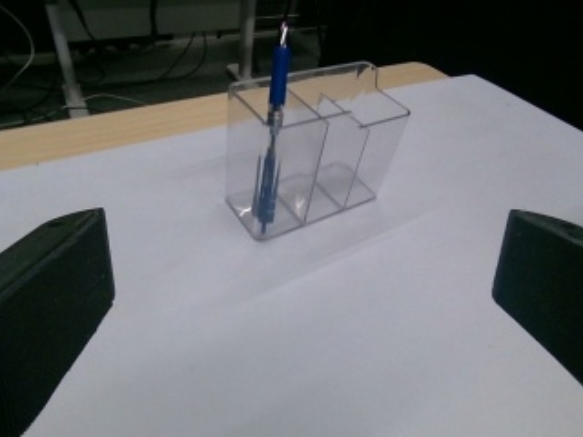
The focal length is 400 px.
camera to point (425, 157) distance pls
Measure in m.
About 0.424 metres
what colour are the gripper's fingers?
the gripper's fingers are black.
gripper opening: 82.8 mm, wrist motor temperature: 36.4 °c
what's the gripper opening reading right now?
the gripper opening reads 82.8 mm.
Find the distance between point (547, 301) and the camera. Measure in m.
About 0.082 metres
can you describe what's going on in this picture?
a clear plastic holder with a few compartments stands on a white surface, with a blue pen upright in one of them. two gripper fingers reach in from the left and right edges, open and holding nothing. behind the table it's dark, with some cables and metal legs visible.
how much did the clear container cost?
can't tell from the photo
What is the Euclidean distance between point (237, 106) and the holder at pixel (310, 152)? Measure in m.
About 0.057 metres
